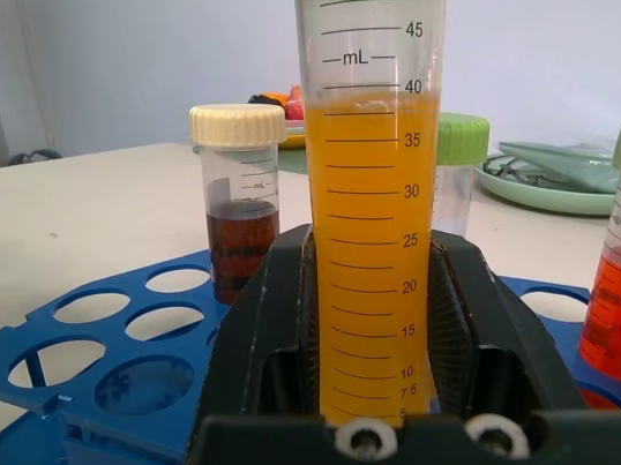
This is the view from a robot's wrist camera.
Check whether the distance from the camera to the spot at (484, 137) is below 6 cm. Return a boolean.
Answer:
false
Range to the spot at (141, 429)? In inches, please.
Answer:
Maybe 4.5 in.
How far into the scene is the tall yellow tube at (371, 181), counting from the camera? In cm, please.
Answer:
The camera is 8.1 cm from the tall yellow tube at (371, 181).
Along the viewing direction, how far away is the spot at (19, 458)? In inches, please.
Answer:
Estimated at 6.1 in.
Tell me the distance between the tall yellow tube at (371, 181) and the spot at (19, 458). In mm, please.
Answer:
Close to 158 mm.
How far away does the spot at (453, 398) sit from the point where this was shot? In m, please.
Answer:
About 0.071 m from the camera.
